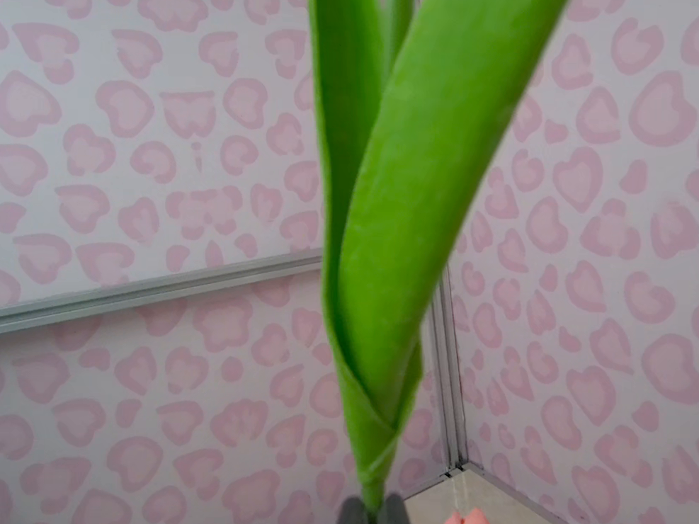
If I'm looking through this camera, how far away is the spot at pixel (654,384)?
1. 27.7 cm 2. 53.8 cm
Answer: 2
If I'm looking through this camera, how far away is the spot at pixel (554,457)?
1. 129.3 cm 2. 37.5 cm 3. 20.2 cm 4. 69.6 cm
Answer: 4
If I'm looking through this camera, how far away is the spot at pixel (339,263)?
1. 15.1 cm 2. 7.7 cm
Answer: 2
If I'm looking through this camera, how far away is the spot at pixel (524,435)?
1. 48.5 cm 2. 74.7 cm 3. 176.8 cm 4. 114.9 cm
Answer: 2
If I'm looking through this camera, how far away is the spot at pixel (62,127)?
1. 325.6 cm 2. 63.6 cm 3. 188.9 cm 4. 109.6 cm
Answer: 2
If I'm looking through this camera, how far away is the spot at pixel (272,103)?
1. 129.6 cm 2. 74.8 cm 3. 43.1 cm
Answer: 2
